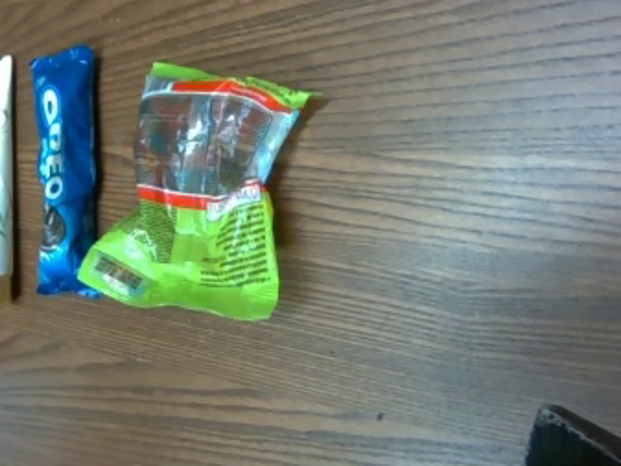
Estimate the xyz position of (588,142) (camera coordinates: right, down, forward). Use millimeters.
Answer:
(145, -48, 334)

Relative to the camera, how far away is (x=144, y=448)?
448mm

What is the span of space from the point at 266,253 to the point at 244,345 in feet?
0.283

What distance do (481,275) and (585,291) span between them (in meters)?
0.052

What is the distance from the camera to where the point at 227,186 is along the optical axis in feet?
1.225

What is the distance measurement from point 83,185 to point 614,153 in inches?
13.57

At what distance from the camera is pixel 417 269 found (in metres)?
0.369

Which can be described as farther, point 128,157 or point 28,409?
point 28,409

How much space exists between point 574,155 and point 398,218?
9.9 cm

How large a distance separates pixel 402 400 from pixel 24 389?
32.7cm

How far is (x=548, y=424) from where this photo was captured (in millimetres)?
95

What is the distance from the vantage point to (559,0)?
0.336 metres

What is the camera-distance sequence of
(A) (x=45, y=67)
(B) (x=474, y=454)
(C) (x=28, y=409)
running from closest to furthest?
(B) (x=474, y=454)
(A) (x=45, y=67)
(C) (x=28, y=409)

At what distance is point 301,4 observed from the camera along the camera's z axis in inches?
15.36

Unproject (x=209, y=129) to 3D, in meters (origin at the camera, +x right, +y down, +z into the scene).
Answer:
(-0.065, -0.066, 0.375)

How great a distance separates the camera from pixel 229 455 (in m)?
0.421

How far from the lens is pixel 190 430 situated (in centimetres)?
43.2

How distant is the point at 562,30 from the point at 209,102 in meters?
0.205

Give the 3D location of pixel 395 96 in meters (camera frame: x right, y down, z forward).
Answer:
(0.050, -0.083, 0.370)

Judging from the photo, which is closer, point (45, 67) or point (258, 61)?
point (258, 61)

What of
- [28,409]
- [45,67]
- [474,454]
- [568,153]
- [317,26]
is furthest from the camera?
[28,409]

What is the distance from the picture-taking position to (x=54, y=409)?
1.581 feet
